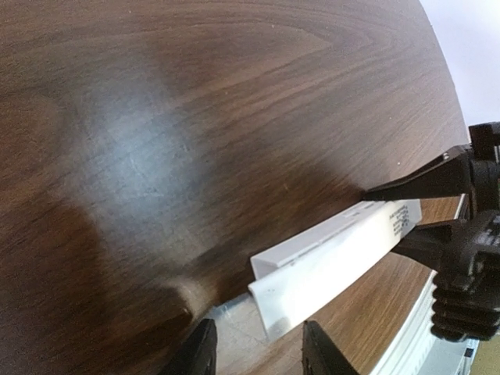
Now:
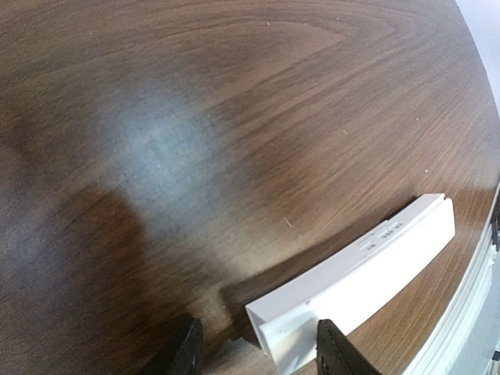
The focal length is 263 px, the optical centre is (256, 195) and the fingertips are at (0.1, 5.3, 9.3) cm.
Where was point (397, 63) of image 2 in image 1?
[375, 70]
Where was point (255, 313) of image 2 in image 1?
[262, 260]
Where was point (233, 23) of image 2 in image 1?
[246, 22]
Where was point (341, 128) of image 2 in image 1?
[328, 117]
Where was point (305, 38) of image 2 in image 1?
[302, 41]
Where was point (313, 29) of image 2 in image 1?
[308, 34]
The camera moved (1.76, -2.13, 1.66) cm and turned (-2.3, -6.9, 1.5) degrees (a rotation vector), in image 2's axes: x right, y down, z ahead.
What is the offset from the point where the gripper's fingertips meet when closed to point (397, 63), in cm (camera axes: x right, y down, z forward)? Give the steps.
Same point in image 1: (375, 70)
Lens distortion: significant, but it mostly cancels in the depth
Corrected for the turn = (375, 70) rotated by (2.3, 6.9, -1.5) degrees = (415, 44)
Disparity in y = 44 - 63 = -19 px
Pixels from centre = 44 - 195 = -151 px
Depth = (focal length * move down - pixels from centre * move ahead) / disparity = (263 * (-2.13) - (-151) * 1.66) / (-19) = (-560.19 - (-250.66)) / (-19) = -309.53 / (-19) = 16.3 cm
Right of the camera: about 10.6 cm
Down from the camera: about -10.0 cm
From the fingertips = (right, down, depth) - fingertips = (10.6, -10.0, 16.3) - (0.1, 5.3, 9.3) = (10.5, -15.3, 7.0) cm
If I closed now, would that point be between the fingertips? no
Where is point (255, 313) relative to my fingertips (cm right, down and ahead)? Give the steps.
Same point in image 1: (262, 260)
Lens distortion: too large to triangulate
Estimated depth: about 9.6 cm
Right of the camera: about -0.1 cm
Down from the camera: about 4.6 cm
From the fingertips = (right, down, depth) - fingertips = (-0.1, 4.6, 9.6) - (0.1, 5.3, 9.3) = (-0.2, -0.7, 0.3) cm
If I closed now, would that point be between the fingertips? maybe
